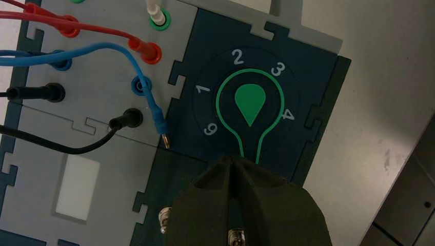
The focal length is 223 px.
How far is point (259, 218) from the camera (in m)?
0.078
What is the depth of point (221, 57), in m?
0.149
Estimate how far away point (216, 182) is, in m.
0.094
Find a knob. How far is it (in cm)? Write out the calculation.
Position in the image: (250, 105)
Edge pixels: (233, 134), (266, 72)
Span in pixels = sqrt((266 - 233)**2 + (134 - 72)**2) = 70 px
Real span ~ 4.4 cm
Distance from the camera = focal length * real span / span in pixels = 223 * 4.4 / 70 = 14.0 cm
